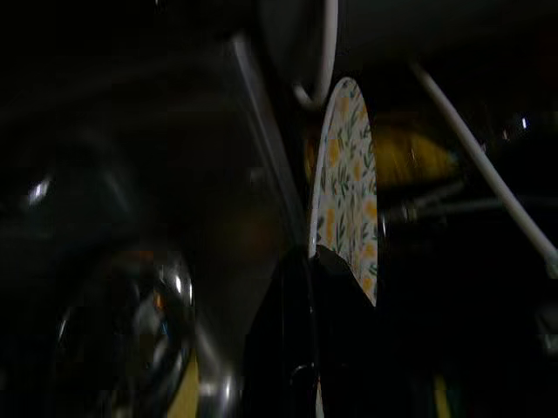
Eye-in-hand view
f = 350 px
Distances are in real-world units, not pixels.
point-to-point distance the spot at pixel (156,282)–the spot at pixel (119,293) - 3.9 cm.
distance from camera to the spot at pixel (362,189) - 21.8 cm.
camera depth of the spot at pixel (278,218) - 37.8 cm.
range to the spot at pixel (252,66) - 30.1 cm.
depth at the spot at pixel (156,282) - 35.2 cm.
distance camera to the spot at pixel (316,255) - 9.9 cm.
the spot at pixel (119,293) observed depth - 31.9 cm.
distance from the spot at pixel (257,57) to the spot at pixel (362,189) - 16.4 cm.
